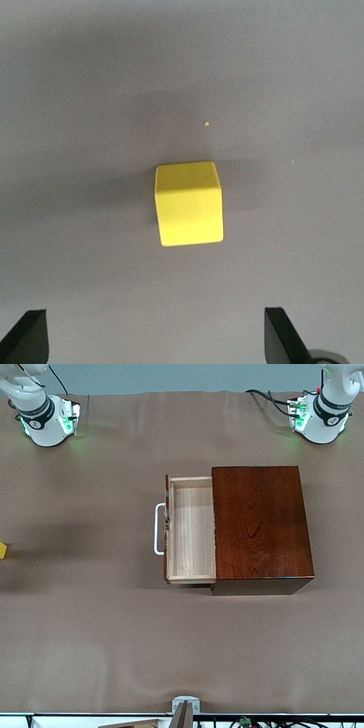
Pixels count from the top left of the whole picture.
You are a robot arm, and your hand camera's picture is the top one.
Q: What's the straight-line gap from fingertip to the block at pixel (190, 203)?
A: The gap is 12.2 centimetres.
